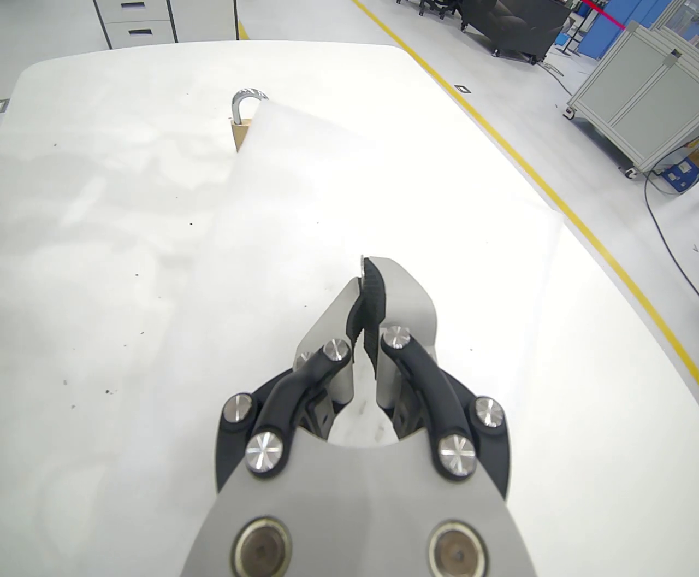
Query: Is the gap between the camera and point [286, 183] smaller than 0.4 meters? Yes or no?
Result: Yes.
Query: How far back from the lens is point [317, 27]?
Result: 2.148 meters from the camera.
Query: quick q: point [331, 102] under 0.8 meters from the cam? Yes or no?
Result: Yes.
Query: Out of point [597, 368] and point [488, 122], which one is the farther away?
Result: Point [488, 122], by depth.
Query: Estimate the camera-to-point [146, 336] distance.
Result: Around 0.174 meters.
